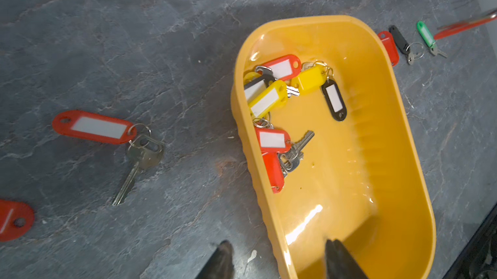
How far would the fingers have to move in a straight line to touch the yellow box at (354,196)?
189 millimetres
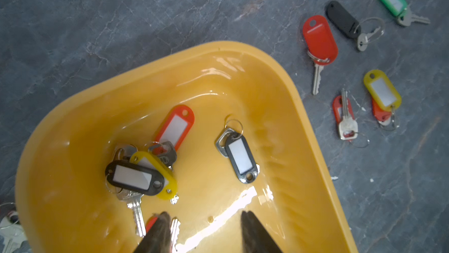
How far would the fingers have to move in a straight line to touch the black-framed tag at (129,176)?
79 millimetres
